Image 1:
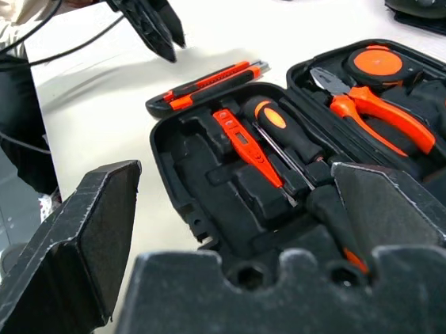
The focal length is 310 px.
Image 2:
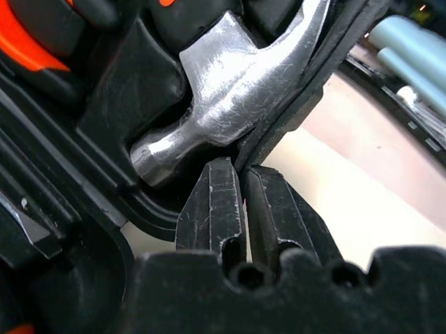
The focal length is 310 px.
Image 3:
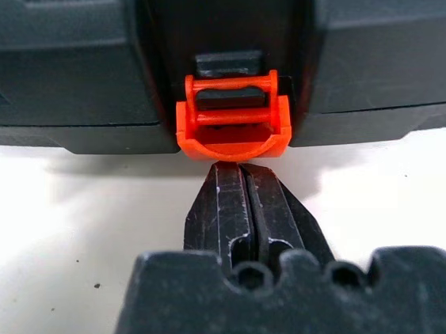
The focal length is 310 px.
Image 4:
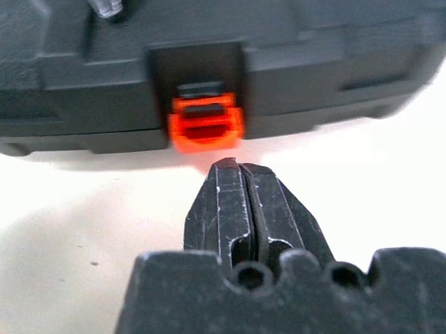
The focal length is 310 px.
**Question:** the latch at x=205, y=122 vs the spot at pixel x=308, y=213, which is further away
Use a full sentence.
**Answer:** Comparing the spot at pixel x=308, y=213 and the latch at x=205, y=122, the more distant object is the latch at x=205, y=122.

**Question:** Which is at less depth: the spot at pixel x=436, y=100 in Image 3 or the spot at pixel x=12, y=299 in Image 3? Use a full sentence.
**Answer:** The nearer to the camera, of the spot at pixel x=436, y=100 in Image 3 and the spot at pixel x=12, y=299 in Image 3, is the spot at pixel x=436, y=100 in Image 3.

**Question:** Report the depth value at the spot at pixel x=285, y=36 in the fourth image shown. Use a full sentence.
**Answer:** The estimated depth of the spot at pixel x=285, y=36 in the fourth image shown from the camera is 4.4 inches.

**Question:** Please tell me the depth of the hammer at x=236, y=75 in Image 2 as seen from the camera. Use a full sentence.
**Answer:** The camera sees the hammer at x=236, y=75 in Image 2 at a depth of 4.0 inches.

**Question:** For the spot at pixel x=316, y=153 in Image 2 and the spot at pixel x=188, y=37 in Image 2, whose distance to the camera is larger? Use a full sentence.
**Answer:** Depth comparison of the spot at pixel x=316, y=153 in Image 2 and the spot at pixel x=188, y=37 in Image 2: the farther is the spot at pixel x=316, y=153 in Image 2.

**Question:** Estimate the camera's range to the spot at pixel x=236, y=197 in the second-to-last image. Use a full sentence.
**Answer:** The spot at pixel x=236, y=197 in the second-to-last image has a depth from the camera of 2.8 inches.

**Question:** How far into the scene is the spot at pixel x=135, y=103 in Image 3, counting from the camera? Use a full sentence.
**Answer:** Relative to the camera, the spot at pixel x=135, y=103 in Image 3 sits at a depth of 2.6 inches.

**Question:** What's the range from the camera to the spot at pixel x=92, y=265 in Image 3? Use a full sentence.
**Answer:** Relative to the camera, the spot at pixel x=92, y=265 in Image 3 sits at a depth of 3.9 inches.

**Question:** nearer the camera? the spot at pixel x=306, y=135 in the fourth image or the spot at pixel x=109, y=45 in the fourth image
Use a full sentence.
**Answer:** Of the spot at pixel x=306, y=135 in the fourth image and the spot at pixel x=109, y=45 in the fourth image, the camera is closer to the spot at pixel x=109, y=45 in the fourth image.

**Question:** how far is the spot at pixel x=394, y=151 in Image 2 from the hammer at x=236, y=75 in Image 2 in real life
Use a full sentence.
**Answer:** The hammer at x=236, y=75 in Image 2 and the spot at pixel x=394, y=151 in Image 2 are 10.1 inches apart.

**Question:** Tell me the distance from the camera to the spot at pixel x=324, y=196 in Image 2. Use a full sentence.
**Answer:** The distance between the lens and the spot at pixel x=324, y=196 in Image 2 is 8.4 inches.

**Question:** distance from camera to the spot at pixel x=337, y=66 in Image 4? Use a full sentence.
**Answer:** The distance from the camera to the spot at pixel x=337, y=66 in Image 4 is 4.4 inches.

